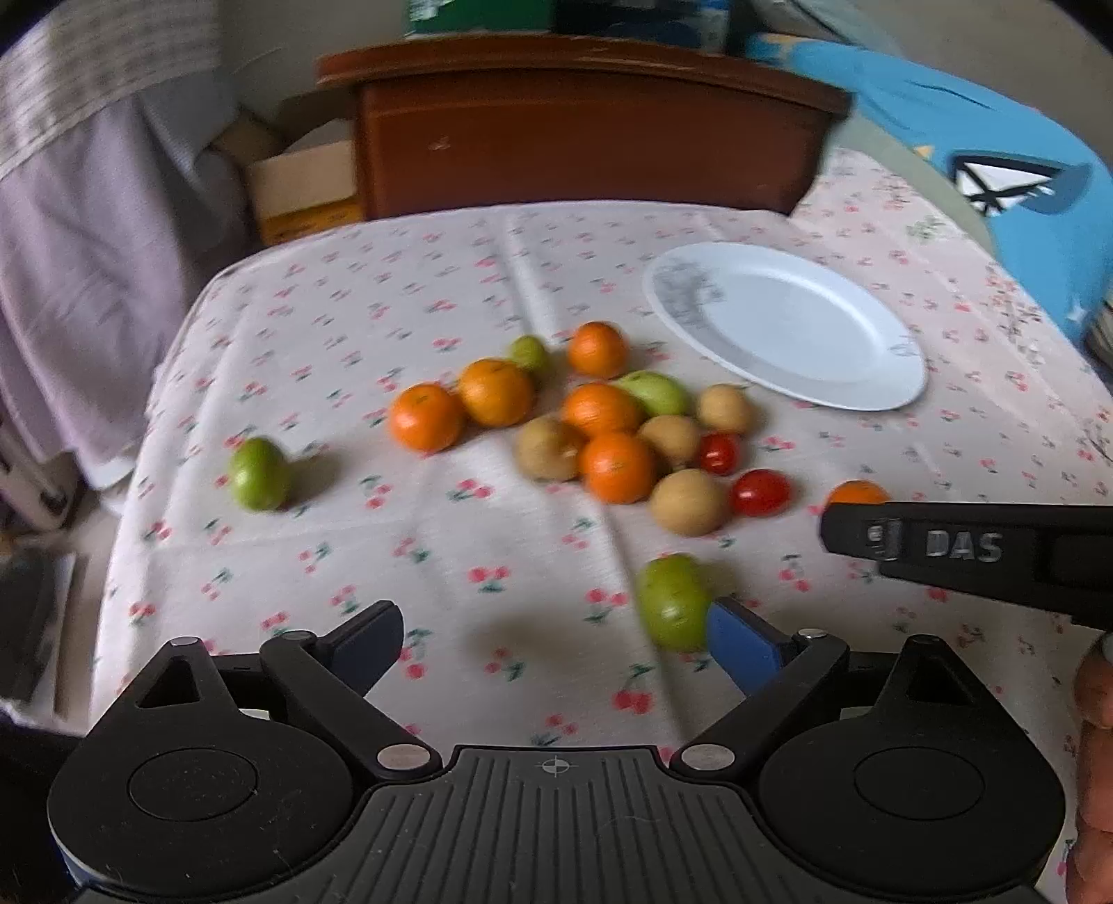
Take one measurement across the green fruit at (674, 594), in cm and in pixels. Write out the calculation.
Physical span ≈ 3.4 cm
Edge pixels: (674, 554), (674, 650)
Apparent span = 650 − 554 = 96 px
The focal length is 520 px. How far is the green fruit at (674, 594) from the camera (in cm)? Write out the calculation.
Distance = focal length × physical span ÷ apparent span = 520 × 3.4 ÷ 96 = 18.4 cm
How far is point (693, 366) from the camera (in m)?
0.289
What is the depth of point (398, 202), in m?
0.398
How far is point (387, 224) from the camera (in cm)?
39.7
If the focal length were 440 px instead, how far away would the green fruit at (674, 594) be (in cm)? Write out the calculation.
Distance = focal length × physical span ÷ apparent span = 440 × 3.4 ÷ 96 = 15.6 cm
